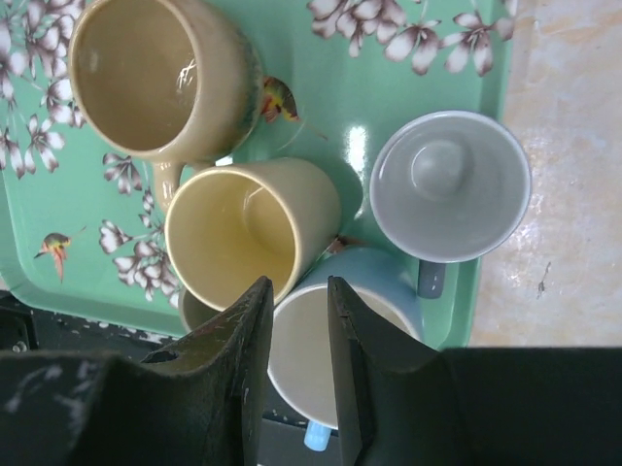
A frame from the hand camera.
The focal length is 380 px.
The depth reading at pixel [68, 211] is 35.4 cm.
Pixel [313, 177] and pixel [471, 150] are 9.7 cm apart.
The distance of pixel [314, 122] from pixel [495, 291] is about 17.2 cm.
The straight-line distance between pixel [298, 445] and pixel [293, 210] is 25.0 cm.
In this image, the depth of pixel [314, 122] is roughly 26.7 cm.
